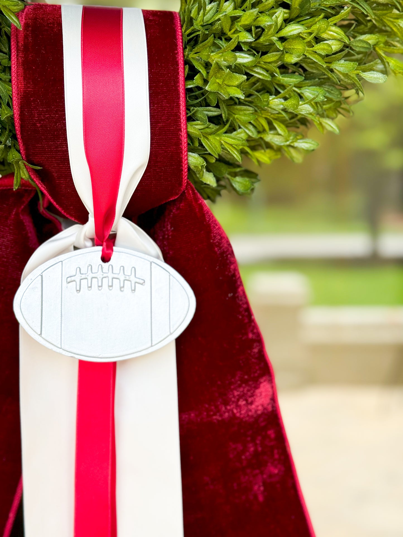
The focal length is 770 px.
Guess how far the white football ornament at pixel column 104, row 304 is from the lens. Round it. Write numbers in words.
seventeen inches

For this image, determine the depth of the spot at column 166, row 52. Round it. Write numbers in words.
seventeen inches

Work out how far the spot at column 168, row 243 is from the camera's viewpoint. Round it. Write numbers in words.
eighteen inches

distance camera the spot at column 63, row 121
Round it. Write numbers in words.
sixteen inches

